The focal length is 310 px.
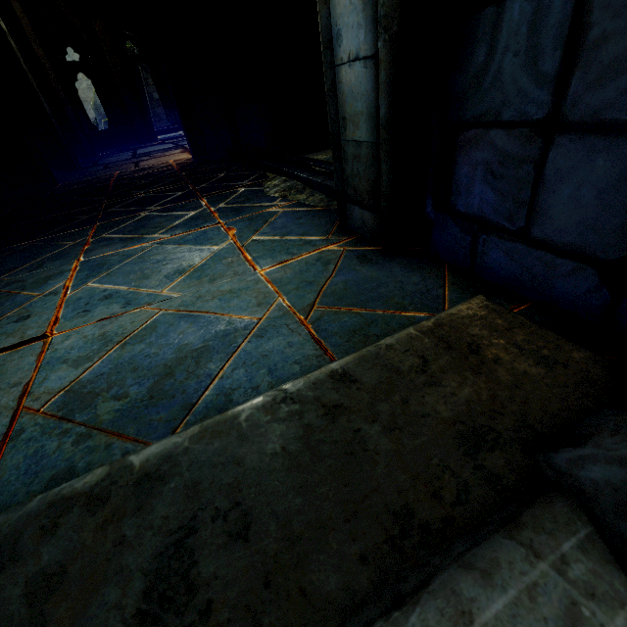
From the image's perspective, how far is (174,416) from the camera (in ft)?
3.32

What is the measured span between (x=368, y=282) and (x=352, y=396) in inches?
34.6

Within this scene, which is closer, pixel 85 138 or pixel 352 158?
pixel 352 158

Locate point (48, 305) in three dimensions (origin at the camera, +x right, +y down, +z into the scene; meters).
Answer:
(-1.53, -0.05, 1.81)

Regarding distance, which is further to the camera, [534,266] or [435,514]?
[534,266]

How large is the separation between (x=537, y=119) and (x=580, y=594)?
1.24 metres

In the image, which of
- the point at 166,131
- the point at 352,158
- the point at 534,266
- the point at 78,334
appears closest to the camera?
the point at 534,266

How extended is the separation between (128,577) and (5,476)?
70 centimetres

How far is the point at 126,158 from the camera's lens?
30.3 ft

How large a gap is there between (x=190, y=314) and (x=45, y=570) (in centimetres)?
106

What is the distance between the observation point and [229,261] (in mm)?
2039

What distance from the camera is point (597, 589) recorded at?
405mm

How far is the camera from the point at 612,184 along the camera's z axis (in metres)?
0.91

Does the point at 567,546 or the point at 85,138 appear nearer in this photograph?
the point at 567,546

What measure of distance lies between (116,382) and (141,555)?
0.79 m

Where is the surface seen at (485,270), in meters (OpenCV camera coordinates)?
(0.78, -0.19, 1.42)

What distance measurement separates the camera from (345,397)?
30.7 inches

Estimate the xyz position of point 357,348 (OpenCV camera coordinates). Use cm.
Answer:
(16, 13, 118)

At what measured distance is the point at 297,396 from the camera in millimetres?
804

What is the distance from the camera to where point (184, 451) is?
0.72 m

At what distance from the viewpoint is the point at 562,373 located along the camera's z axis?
745 millimetres

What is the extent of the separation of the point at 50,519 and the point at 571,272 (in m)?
1.61

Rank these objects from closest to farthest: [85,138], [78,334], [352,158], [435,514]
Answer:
[435,514]
[78,334]
[352,158]
[85,138]
